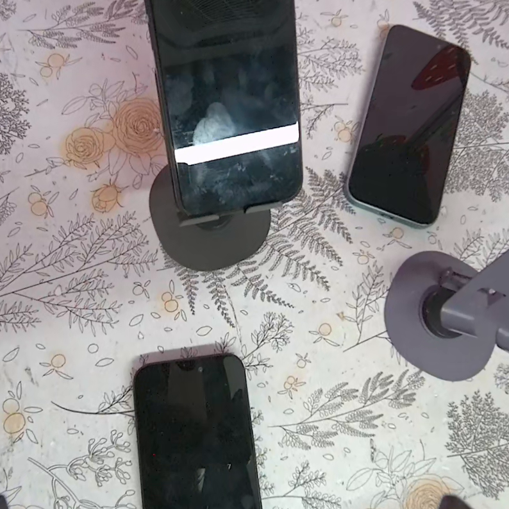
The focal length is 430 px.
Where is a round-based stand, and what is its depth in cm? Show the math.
Position in the image: (215, 244)
Endpoints: (149, 204), (255, 251)
Size in the image = √((255 − 149)² + (251 − 204)²) = 116 px
Physical size ≈ 7.8 cm
Distance = focal length × physical size / size in the image = 430 × 7.8 / 116 = 28.9 cm
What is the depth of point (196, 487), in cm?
25.6
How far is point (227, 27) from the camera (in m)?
0.201
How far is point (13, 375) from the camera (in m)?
0.264
